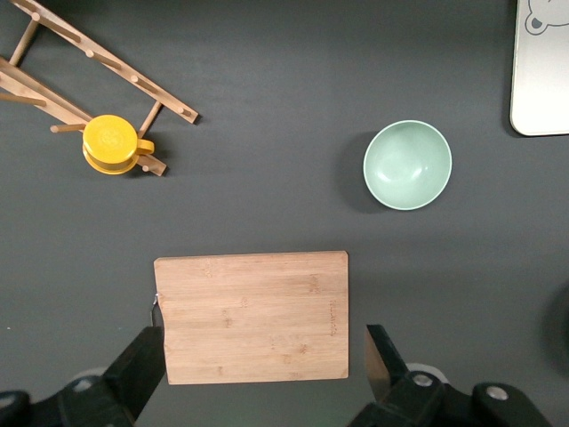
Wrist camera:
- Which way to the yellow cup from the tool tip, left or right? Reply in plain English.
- To line up with the yellow cup, the gripper must shift left.
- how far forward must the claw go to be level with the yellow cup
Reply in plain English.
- In the pointing direction, the distance still to close between the jaws and the yellow cup is 30.8 cm.
